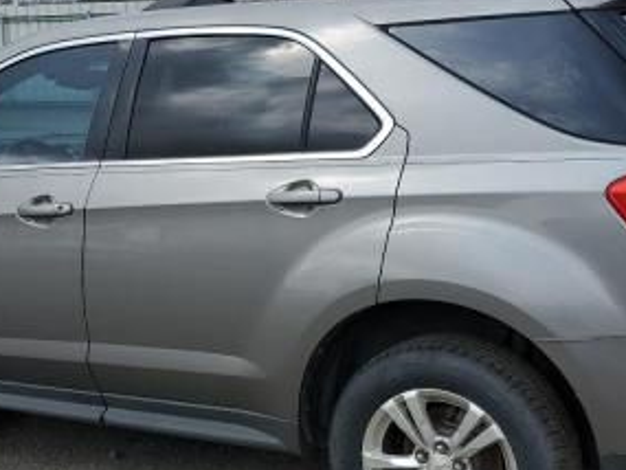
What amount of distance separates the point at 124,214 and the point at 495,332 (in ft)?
4.42

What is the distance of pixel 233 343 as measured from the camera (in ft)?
12.5

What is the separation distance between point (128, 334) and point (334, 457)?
0.87 meters

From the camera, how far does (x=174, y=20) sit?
163 inches

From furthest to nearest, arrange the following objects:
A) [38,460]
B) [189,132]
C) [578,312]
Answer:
[38,460] > [189,132] > [578,312]

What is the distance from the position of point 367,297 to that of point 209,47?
43.6 inches

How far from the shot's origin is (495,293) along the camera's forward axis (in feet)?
10.8

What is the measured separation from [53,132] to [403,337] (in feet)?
5.17

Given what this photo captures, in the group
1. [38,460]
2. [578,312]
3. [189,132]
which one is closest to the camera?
[578,312]

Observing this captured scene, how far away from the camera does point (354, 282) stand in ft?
11.5

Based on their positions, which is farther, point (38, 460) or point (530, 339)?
point (38, 460)

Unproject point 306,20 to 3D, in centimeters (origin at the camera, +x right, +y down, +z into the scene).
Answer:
(-2, -70, 383)

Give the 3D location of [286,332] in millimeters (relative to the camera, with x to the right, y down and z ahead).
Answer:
(-85, 313, 3678)

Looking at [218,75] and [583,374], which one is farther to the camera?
[218,75]

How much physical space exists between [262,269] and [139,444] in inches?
61.5

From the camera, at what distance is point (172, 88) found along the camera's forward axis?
4.04 m

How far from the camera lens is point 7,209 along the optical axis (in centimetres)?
424

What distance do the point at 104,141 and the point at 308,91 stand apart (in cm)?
83

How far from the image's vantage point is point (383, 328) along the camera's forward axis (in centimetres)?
368

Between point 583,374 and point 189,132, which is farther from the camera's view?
point 189,132

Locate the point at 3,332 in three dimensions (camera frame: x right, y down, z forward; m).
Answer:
(-1.18, 0.37, 4.34)

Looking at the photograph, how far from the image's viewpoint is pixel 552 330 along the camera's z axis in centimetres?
325

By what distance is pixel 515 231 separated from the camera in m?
3.31
